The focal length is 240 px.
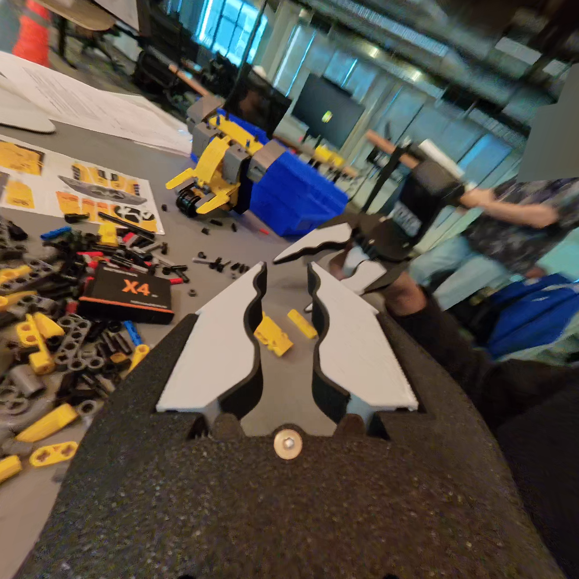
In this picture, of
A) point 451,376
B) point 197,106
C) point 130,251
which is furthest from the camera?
point 451,376

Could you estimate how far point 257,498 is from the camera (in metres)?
0.044

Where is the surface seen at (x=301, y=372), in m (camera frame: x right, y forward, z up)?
(0.011, 0.225, -0.077)

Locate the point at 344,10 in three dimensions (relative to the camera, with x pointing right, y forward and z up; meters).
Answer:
(0.950, 4.195, 4.825)

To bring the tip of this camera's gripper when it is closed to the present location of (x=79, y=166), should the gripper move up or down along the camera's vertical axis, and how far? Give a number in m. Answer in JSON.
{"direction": "up", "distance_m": 0.127}

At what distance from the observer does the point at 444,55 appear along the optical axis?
367.2 cm

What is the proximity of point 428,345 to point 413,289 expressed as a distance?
8.8 centimetres

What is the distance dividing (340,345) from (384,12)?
5899 millimetres

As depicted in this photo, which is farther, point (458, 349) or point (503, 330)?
point (503, 330)

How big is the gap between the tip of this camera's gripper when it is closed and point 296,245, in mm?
123

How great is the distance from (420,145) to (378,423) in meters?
1.680

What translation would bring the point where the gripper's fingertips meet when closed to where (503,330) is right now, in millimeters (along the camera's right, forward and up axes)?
(1542, 1595, -308)

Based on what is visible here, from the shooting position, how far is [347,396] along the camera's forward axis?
0.216 feet

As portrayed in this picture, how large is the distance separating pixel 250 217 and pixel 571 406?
0.461 meters

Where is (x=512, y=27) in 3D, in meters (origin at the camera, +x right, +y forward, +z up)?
(2.694, 2.934, 3.167)

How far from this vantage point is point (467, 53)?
11.527 ft

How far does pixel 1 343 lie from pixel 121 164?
30.4 cm

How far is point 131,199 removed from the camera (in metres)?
0.284

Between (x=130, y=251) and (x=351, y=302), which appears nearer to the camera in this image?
(x=351, y=302)

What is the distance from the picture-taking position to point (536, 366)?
0.321 meters

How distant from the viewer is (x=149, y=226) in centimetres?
26.6

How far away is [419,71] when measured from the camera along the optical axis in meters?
4.432

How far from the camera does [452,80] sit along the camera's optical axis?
4.215m

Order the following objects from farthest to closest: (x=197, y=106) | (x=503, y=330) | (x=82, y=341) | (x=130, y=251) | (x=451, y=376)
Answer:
(x=503, y=330) > (x=451, y=376) > (x=197, y=106) > (x=130, y=251) > (x=82, y=341)

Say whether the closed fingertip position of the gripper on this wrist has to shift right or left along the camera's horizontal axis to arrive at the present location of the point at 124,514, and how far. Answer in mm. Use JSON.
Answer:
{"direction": "left", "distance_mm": 29}

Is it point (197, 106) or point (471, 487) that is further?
point (197, 106)

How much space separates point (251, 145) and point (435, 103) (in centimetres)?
637.7
